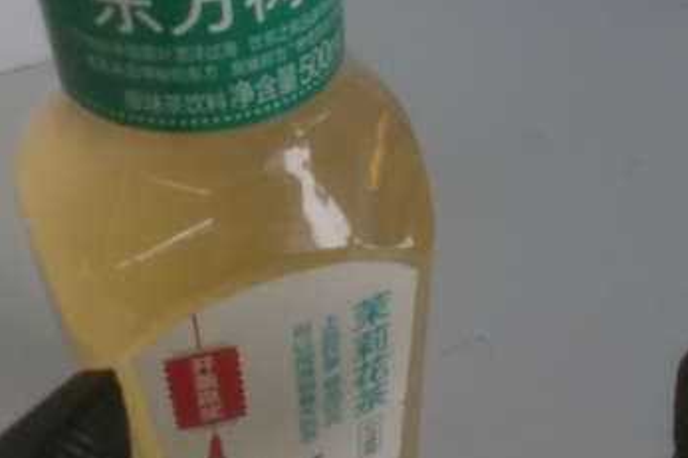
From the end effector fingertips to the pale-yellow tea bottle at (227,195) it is 0.049 meters.
